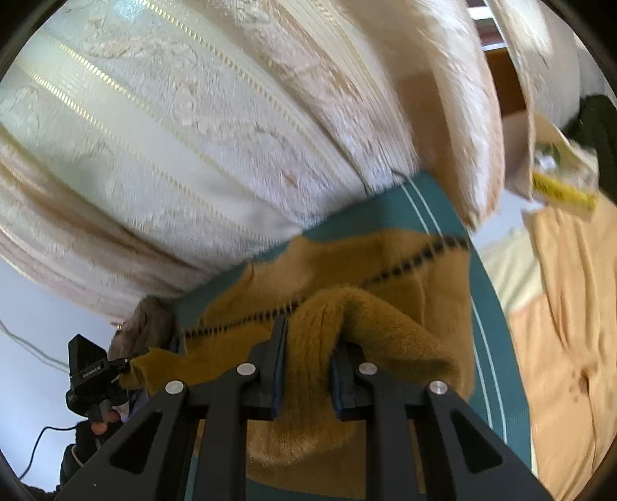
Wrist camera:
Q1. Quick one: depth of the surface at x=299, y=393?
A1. 0.089 metres

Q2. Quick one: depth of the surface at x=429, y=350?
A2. 0.098 metres

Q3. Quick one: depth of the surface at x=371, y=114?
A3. 0.241 metres

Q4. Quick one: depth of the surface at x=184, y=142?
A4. 0.242 metres

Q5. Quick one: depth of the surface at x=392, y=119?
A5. 0.245 metres

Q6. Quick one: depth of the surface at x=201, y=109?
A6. 0.214 metres

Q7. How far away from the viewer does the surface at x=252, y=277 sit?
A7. 0.393 metres

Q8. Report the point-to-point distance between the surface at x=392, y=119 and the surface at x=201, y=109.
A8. 0.232 metres

